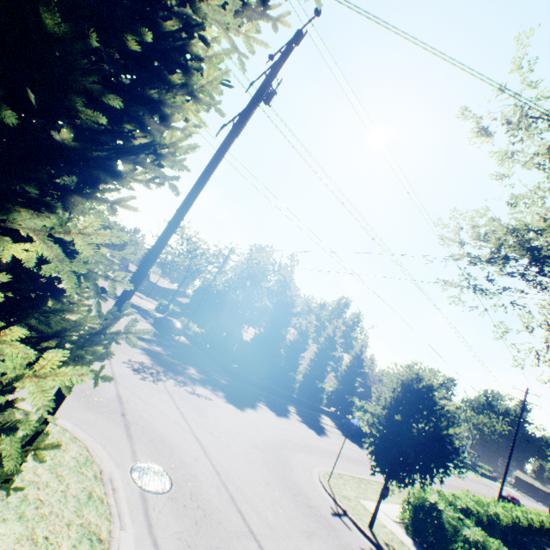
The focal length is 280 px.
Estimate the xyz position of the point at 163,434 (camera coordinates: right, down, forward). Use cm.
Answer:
(-371, 532, 918)

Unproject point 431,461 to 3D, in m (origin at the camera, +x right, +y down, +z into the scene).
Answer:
(5.73, 6.80, 10.05)

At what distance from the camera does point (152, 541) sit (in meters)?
5.19

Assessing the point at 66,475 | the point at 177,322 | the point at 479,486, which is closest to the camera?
the point at 66,475

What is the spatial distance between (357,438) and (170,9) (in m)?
33.8

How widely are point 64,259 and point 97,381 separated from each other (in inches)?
55.0

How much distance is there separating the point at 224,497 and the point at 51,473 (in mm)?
4368

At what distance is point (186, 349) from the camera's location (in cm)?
2683

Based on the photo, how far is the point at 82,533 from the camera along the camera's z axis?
4.56 metres

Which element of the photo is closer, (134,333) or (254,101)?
(134,333)

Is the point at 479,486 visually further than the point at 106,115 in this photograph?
Yes

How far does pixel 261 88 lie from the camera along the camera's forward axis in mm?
6785

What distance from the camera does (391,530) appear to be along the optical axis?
10.9 m

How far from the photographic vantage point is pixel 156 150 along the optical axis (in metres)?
3.16

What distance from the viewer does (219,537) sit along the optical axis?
614 centimetres

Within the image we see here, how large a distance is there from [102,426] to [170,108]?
8598 millimetres

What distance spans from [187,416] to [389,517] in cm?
990

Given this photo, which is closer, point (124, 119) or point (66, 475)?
point (124, 119)

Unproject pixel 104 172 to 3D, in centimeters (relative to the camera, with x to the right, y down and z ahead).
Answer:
(-201, -121, 325)

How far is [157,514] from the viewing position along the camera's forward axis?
5.89 meters

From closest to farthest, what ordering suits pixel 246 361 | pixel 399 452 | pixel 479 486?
pixel 399 452 → pixel 246 361 → pixel 479 486

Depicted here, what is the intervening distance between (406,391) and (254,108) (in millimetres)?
11413

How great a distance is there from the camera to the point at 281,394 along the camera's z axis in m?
28.0
